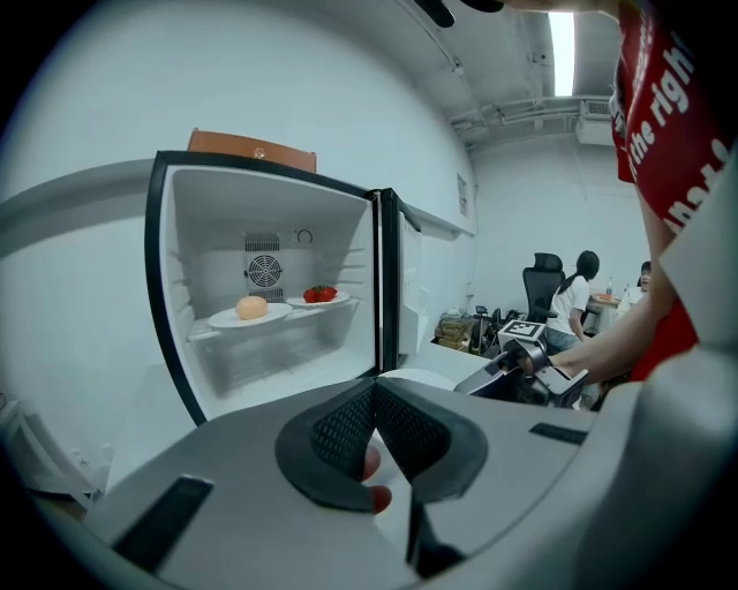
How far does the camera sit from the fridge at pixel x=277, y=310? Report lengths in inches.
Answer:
12.1in from the camera.
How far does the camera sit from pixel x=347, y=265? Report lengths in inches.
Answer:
About 17.8in from the camera.
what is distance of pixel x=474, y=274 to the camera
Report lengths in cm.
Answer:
It's roughly 277.9cm from the lens.
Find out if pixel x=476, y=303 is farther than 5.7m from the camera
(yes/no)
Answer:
no
